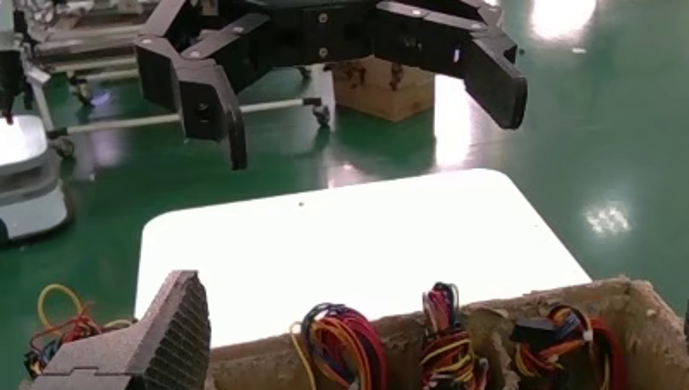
> Is it the surface at (79, 100) or the surface at (201, 212) that's closer to the camera?
A: the surface at (201, 212)
B: the surface at (79, 100)
A: the surface at (201, 212)
> how far apart the surface at (560, 363) and the surface at (658, 272)
A: 109.3 centimeters
B: 195.2 centimeters
C: 348.6 centimeters
D: 622.6 centimeters
B: 195.2 centimeters
> Distance between the surface at (263, 205) and the surface at (573, 272) please
A: 48.0 centimeters
B: 28.3 centimeters
A: 48.0 centimeters
